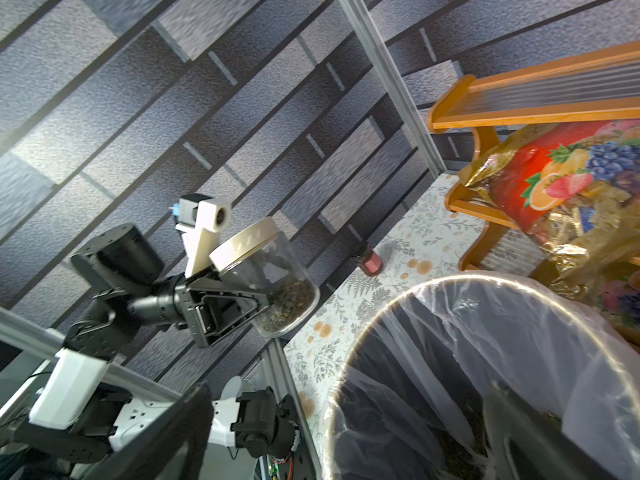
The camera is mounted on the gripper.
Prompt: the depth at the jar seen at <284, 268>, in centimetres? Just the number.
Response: 32.7

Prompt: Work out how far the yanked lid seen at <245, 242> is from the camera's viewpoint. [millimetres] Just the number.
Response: 308

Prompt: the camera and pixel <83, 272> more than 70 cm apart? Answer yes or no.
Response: No

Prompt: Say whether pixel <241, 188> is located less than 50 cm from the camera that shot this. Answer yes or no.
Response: No

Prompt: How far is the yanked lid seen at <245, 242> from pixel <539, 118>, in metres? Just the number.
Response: 0.340

